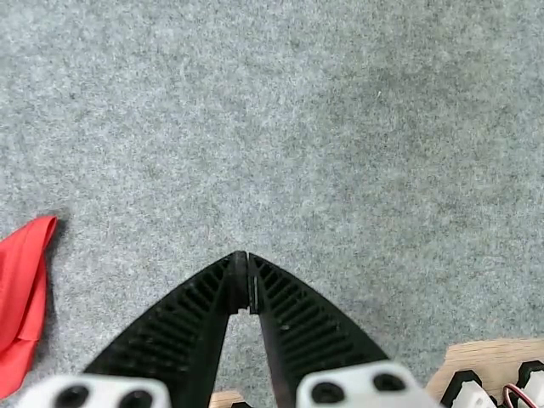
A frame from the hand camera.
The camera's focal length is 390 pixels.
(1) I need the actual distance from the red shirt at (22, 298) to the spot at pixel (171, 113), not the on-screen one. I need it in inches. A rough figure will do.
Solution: 6
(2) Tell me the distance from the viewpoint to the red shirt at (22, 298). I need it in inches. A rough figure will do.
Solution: 10
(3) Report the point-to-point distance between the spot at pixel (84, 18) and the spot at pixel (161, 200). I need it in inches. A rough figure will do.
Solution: 5
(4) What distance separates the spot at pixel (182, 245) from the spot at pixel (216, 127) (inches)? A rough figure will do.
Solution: 3
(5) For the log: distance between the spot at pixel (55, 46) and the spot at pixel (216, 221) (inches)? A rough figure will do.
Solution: 6
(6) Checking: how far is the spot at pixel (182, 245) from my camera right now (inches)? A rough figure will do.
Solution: 11
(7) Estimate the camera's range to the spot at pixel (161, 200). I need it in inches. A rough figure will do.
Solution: 11
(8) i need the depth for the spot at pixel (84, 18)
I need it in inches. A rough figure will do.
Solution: 10
